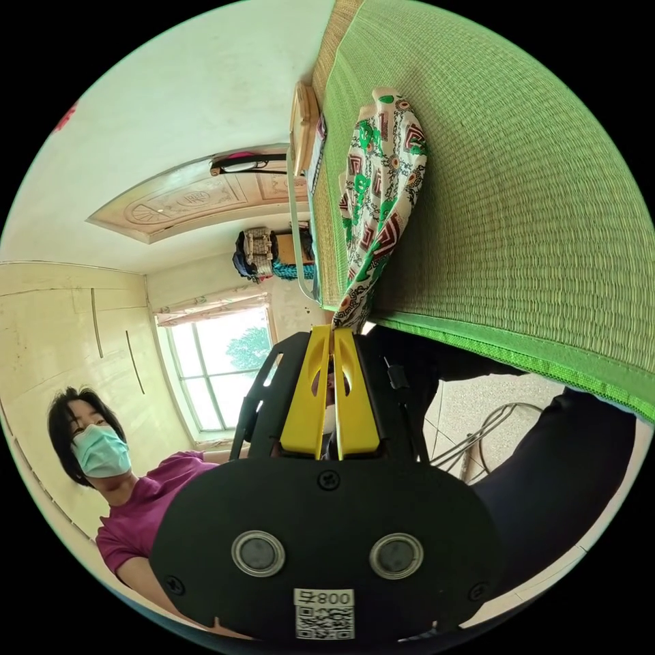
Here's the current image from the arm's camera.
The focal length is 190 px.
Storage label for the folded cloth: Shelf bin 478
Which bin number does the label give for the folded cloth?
The label says the folded cloth goes in bin 478.

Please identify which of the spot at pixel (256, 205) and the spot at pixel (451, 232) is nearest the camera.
spot at pixel (451, 232)

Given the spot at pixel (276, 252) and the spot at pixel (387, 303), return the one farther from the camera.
spot at pixel (276, 252)

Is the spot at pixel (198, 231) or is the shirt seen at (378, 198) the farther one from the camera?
spot at pixel (198, 231)

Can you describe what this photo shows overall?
A black gripper with yellow fingers is next to a patterned cloth lying on a green woven mat in a bedroom-like room. A person in a purple shirt and a face mask is at the lower left, with a bright window behind them. The view is a round fisheye image with black corners.

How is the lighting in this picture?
Bright, with daylight from a window

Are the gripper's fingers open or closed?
Nearly closed

